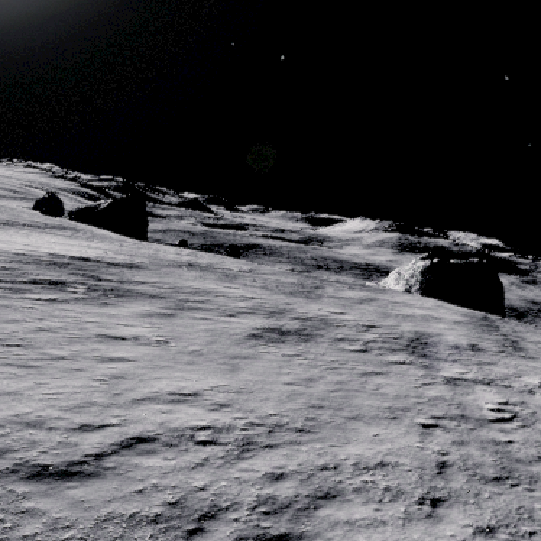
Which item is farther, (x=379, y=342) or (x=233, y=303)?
(x=233, y=303)

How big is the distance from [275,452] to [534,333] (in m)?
30.6

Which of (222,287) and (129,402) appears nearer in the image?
(129,402)

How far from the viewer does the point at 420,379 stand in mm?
18099

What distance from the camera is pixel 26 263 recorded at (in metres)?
29.5

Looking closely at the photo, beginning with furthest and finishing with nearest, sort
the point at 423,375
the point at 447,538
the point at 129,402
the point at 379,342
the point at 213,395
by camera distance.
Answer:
1. the point at 379,342
2. the point at 423,375
3. the point at 213,395
4. the point at 129,402
5. the point at 447,538

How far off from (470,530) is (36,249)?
112 ft

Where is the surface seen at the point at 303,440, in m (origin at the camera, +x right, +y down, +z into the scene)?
(0.87, 4.08, 11.41)

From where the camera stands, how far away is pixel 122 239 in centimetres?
5157

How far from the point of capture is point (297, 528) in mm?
8069

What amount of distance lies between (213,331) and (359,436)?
10.1m

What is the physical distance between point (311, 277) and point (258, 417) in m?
34.3

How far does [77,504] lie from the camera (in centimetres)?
818

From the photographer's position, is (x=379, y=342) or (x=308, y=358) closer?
(x=308, y=358)

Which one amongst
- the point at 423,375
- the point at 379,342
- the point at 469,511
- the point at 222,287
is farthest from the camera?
the point at 222,287

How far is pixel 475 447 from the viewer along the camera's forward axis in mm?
12223

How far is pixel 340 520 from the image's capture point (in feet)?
27.6

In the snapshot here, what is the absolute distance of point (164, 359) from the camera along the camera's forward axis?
53.3 ft

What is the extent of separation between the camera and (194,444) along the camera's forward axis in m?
10.6

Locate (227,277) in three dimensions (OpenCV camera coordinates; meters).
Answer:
(-3.08, 0.50, 37.69)

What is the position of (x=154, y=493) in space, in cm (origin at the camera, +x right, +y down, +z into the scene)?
(-191, 385, 865)

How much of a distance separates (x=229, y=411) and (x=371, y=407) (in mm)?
4516

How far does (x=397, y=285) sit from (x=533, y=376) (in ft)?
112
